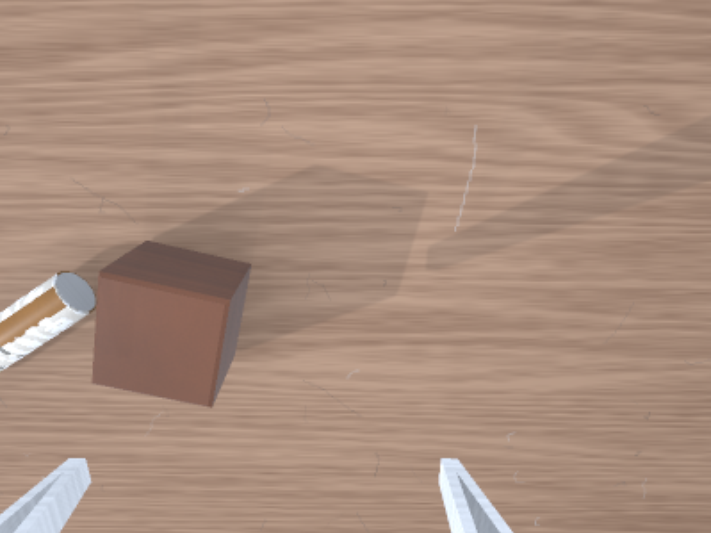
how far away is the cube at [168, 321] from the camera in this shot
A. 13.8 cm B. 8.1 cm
A. 13.8 cm
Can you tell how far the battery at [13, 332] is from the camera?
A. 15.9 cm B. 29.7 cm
A. 15.9 cm
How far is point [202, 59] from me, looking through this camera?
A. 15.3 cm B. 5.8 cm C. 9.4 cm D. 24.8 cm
A. 15.3 cm
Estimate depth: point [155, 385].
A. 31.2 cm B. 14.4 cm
B. 14.4 cm
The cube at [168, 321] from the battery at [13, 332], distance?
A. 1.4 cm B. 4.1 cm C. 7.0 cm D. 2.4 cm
C. 7.0 cm
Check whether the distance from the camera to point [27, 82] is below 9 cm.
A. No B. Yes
A. No
